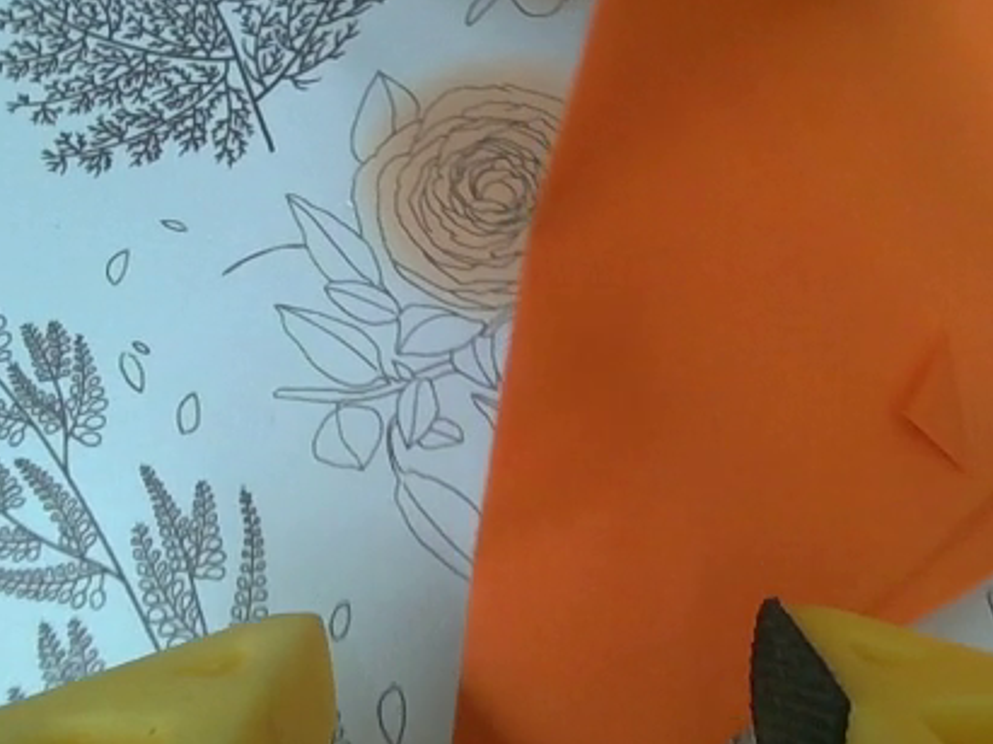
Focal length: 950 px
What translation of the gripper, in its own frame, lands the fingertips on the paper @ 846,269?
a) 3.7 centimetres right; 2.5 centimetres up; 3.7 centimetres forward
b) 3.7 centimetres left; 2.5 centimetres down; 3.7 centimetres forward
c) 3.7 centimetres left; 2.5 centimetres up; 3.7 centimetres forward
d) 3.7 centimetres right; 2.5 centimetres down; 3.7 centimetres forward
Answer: a) 3.7 centimetres right; 2.5 centimetres up; 3.7 centimetres forward
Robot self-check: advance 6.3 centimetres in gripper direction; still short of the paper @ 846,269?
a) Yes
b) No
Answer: b) No
